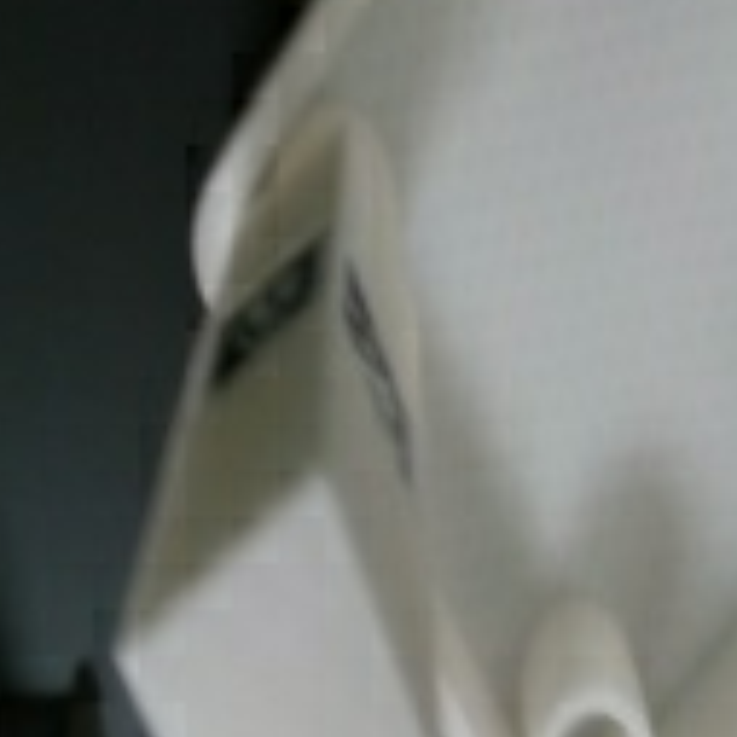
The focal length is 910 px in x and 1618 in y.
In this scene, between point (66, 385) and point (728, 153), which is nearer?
point (728, 153)

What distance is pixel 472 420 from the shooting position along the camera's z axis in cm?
24.9

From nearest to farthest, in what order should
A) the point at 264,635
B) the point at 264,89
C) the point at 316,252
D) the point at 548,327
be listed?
the point at 264,635 → the point at 316,252 → the point at 264,89 → the point at 548,327

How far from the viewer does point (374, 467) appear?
0.14 meters

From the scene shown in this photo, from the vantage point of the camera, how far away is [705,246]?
0.24 metres

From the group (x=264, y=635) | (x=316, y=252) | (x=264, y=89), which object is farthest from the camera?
(x=264, y=89)

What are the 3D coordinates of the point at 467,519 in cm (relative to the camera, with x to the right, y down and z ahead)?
(2.8, 2.4, 25.5)

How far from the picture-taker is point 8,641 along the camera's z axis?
0.896 ft

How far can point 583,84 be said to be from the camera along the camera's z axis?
22.9 centimetres

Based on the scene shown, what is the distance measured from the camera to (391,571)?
12.6 cm

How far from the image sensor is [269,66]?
235mm

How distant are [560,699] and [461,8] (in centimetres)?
10.3

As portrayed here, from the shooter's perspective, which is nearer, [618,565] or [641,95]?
[641,95]

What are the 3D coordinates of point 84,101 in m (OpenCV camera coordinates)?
(-0.073, -0.039, 0.239)

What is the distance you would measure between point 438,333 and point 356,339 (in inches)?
3.72

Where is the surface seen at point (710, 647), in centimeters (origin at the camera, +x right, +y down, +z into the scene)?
(9.8, 4.5, 26.0)

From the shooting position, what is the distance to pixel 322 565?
4.47 inches

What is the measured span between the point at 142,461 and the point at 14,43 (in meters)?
0.07

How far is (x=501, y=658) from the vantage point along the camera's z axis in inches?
10.35

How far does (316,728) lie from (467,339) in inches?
5.28

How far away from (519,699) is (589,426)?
49 millimetres

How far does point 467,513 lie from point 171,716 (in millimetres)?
146
